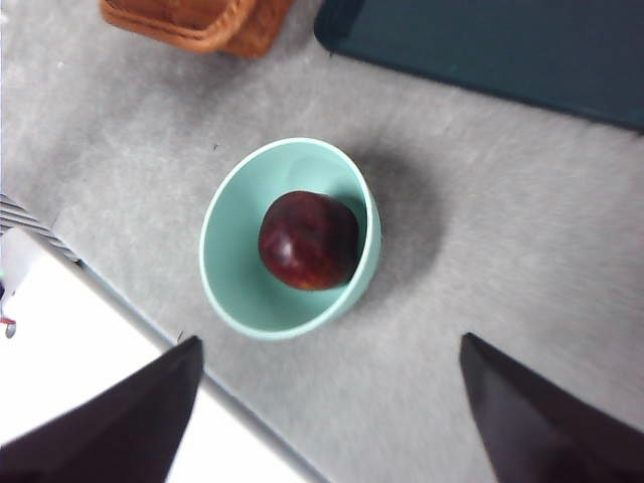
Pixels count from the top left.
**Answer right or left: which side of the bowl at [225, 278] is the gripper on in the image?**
right

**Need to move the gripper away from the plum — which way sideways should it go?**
right

